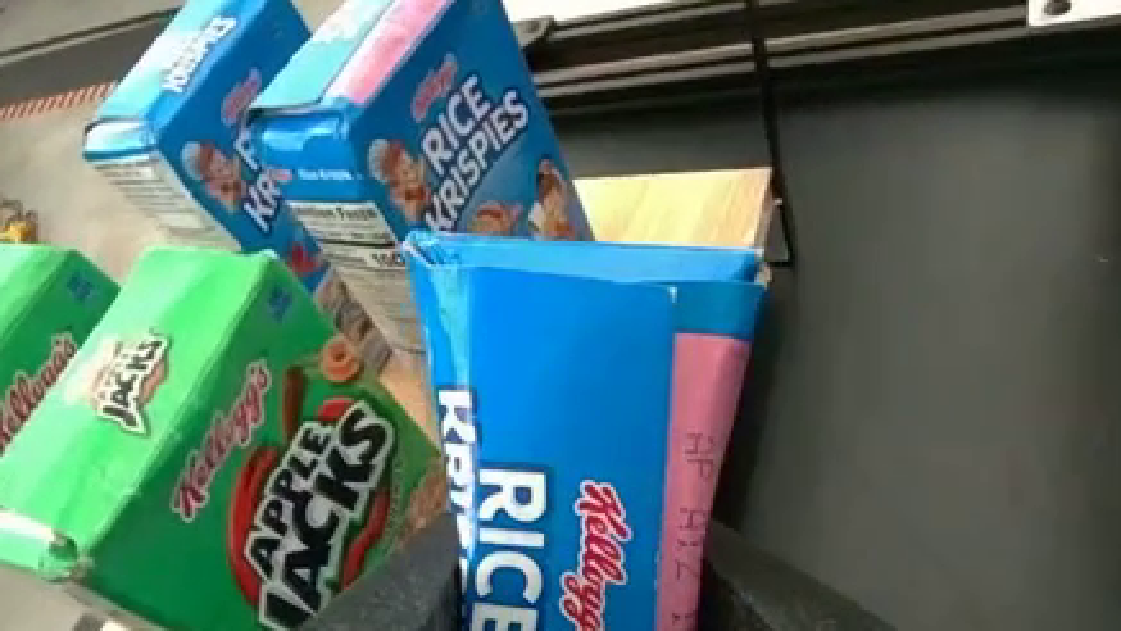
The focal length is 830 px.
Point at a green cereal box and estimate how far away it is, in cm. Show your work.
Location: (216, 475)
Edges: (123, 619), (333, 325)
Size in the image = sqrt((333 - 123)**2 + (619 - 325)**2) = 361 px
Physical size ~ 7.5 cm
Distance from the camera = focal length * physical size / size in the image = 830 * 7.5 / 361 = 17.2 cm
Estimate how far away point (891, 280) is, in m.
0.31
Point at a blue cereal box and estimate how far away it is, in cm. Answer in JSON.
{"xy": [404, 129], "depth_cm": 20.8}
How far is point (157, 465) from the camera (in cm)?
15.1
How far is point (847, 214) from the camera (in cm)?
33.6
